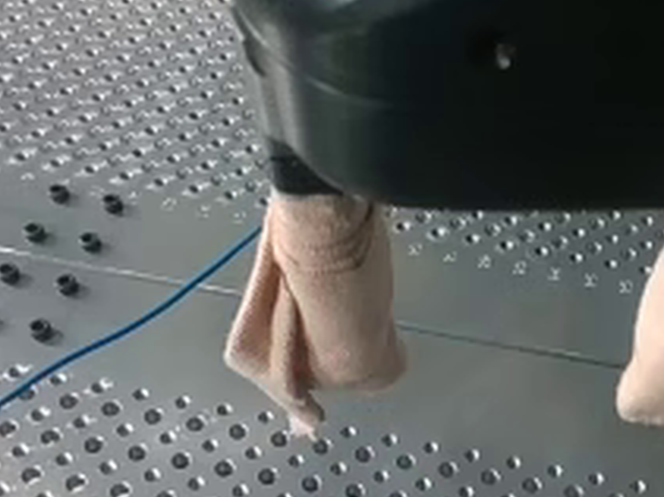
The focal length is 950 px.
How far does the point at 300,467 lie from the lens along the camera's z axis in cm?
44.0

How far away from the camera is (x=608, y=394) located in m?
0.464

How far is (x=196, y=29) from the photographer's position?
663 millimetres

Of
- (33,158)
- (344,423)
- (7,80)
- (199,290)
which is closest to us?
(344,423)

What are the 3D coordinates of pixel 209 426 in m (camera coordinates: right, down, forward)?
(-0.057, 0.083, 0.456)

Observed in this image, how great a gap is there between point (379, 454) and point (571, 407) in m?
0.099

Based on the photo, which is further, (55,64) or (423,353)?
(55,64)

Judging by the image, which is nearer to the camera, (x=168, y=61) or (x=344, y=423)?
(x=344, y=423)

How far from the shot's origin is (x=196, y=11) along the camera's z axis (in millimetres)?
678

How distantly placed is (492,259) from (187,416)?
18.5cm

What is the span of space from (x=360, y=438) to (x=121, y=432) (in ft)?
0.359

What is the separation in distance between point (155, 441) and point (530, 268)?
0.216 metres

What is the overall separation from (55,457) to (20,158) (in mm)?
203

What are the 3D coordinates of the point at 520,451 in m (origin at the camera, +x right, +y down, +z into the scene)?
(0.089, 0.097, 0.443)

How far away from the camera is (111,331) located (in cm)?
49.2

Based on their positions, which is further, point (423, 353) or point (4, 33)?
point (4, 33)

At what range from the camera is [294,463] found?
1.468 ft

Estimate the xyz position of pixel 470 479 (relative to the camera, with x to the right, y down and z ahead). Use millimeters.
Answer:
(63, 107, 434)

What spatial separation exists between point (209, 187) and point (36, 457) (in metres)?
0.184

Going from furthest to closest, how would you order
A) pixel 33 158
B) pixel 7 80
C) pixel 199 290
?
pixel 7 80, pixel 33 158, pixel 199 290

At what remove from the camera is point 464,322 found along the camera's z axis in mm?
496

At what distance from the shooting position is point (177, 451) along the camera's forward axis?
17.62 inches

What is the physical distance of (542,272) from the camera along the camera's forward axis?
1.705 feet
